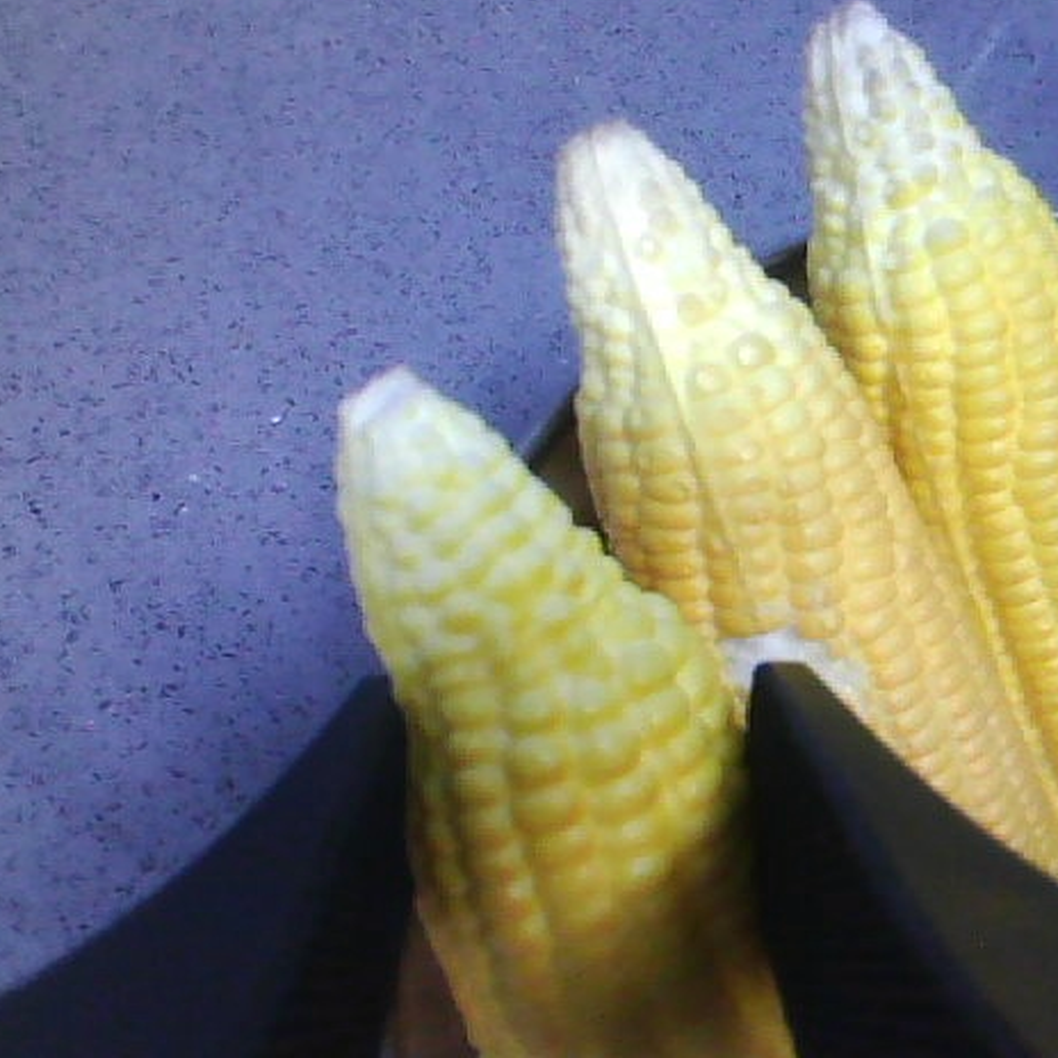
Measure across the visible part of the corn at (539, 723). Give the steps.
Physical size ≈ 3.2 cm
Opposite edges: (409, 749), (725, 686)
Size in pixels = √((725 − 409)² + (749 − 686)²) = 322 px
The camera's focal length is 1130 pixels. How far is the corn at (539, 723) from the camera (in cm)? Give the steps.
Distance = focal length × physical size / size in pixels = 1130 × 3.2 / 322 = 11.2 cm
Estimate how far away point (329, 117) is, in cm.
38.1
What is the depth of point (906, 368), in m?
0.165
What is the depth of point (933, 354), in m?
0.165
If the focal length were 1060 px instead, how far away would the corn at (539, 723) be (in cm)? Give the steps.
Distance = focal length × physical size / size in pixels = 1060 × 3.2 / 322 = 10.5 cm
